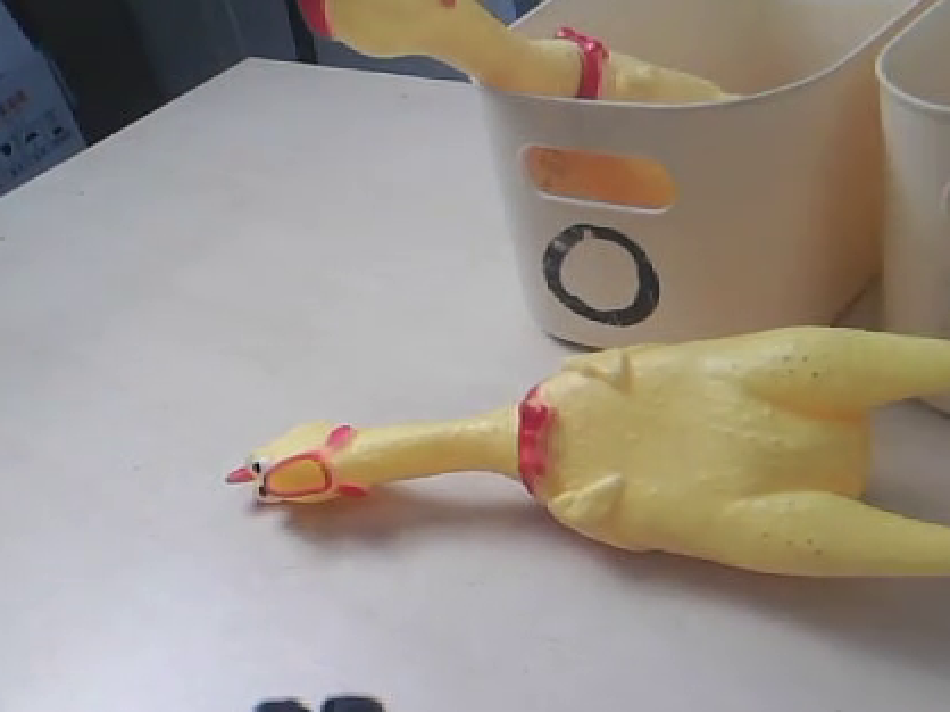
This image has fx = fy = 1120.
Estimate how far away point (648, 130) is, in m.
0.469
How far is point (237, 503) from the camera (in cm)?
57.0
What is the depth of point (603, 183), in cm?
51.5
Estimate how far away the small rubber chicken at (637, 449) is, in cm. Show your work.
Actual size ~ 8.3 cm
Endpoints: (637, 346), (637, 549)
Apparent size = 549 - 346 = 203 px
Distance = focal length * actual size / apparent size = 1120 * 8.3 / 203 = 45.8 cm
